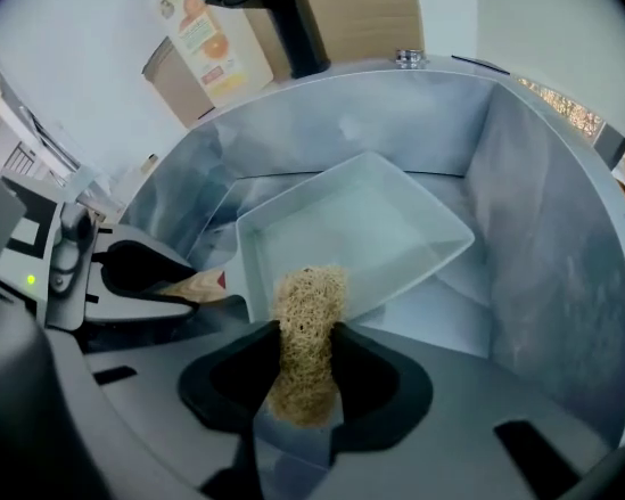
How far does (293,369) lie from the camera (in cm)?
9.2

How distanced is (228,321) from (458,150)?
0.338 m

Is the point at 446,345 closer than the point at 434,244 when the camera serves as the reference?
Yes

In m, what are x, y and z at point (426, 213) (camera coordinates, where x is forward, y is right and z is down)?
(0.150, 0.113, -0.035)

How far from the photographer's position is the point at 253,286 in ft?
0.535

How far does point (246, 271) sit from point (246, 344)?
0.107 m

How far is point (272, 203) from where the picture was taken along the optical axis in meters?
0.208

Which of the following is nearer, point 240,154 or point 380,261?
point 380,261

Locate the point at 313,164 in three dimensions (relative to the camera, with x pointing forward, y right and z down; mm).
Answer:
(246, 2, -131)

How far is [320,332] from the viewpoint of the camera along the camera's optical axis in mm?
95

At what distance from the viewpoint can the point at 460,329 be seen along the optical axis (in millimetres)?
114

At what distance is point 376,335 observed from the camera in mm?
76

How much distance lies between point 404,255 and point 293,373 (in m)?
0.140

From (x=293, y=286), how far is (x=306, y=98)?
19.8cm

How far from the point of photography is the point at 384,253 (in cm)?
16.7

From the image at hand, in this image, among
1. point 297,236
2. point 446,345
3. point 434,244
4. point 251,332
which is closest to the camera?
point 251,332

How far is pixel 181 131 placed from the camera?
39.6 cm

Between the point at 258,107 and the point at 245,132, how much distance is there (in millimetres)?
53

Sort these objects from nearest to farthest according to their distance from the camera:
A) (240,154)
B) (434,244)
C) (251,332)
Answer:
(251,332) → (434,244) → (240,154)

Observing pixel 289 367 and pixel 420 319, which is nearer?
pixel 289 367

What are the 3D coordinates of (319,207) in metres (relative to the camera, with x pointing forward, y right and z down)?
(0.223, 0.009, -0.056)

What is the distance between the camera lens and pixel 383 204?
0.194 meters

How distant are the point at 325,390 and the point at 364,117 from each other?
248 millimetres
